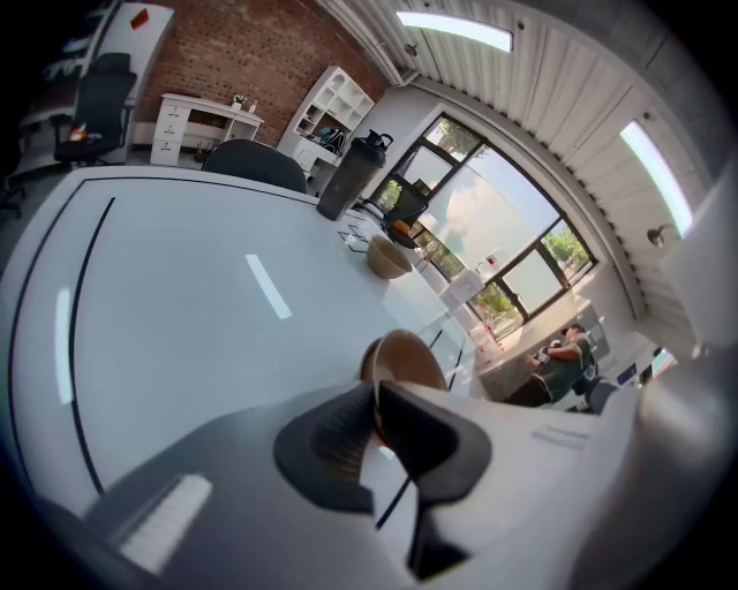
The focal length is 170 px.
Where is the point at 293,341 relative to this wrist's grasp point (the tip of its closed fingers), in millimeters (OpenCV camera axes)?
(-89, -6, 49)

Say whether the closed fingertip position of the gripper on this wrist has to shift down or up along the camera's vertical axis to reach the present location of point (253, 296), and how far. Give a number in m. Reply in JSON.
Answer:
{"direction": "up", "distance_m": 0.050}

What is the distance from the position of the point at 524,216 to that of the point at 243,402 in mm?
3264

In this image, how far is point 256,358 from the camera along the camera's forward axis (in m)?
0.125

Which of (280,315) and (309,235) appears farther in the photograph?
(309,235)

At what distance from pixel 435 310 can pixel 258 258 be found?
41.3 cm

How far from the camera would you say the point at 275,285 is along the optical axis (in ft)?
0.608

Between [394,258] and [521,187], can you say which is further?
[521,187]

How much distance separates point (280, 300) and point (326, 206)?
286 millimetres

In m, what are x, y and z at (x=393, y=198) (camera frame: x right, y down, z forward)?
(0.357, -1.822, 3.060)

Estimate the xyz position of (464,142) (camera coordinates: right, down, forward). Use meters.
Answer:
(1.471, -2.513, 2.125)

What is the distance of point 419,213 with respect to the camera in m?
2.366

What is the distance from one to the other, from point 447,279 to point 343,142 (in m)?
2.808

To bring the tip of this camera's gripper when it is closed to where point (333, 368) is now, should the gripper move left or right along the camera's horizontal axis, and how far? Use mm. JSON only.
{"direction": "left", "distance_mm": 51}

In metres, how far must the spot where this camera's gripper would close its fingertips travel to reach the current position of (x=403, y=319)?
0.212

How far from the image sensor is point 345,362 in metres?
0.182

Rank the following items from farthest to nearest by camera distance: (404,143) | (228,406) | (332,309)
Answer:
(404,143)
(332,309)
(228,406)

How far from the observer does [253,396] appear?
0.105 m

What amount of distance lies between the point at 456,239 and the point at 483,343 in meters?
1.680

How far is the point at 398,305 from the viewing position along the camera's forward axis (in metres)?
0.337

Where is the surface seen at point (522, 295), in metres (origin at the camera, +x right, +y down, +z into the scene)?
(2.327, 0.029, 2.244)

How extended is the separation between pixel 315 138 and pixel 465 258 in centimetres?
301.9

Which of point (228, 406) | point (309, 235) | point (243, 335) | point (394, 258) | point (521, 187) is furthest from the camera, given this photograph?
point (521, 187)

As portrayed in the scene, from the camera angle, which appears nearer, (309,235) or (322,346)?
(322,346)

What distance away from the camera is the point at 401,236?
2.262m

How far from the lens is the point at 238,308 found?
5.50 inches

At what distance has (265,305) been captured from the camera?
16.2cm
